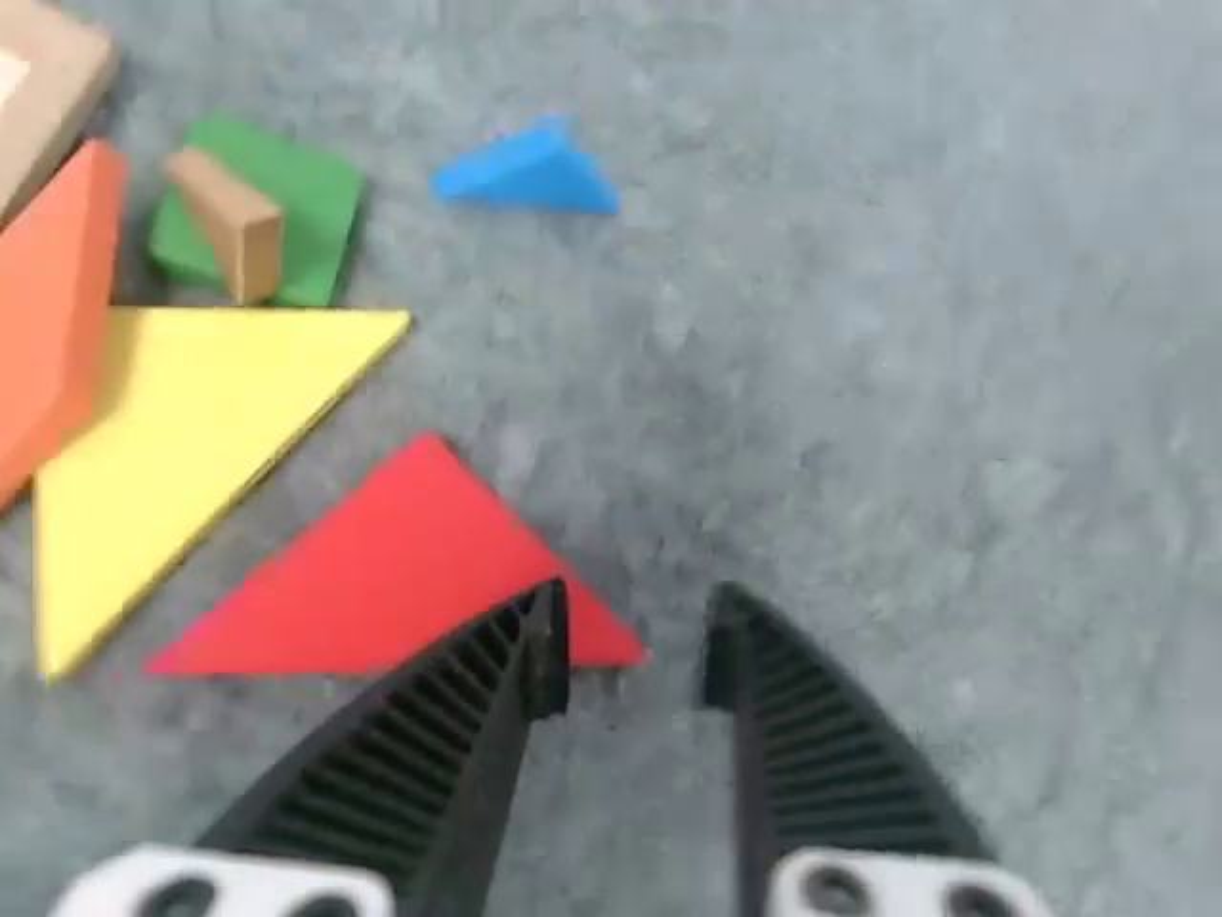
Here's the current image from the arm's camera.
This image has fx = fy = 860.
Which direction, left or right, would a camera pan that heads away from the red triangle?
Answer:
Right
If a horizontal line swept up the image from its bottom edge, which would it touch first, the red triangle or the small tan block at (226,218)?
Answer:
The red triangle
Would the red triangle appear on the left or right if this photo were shown mirrored?
Answer:
Right
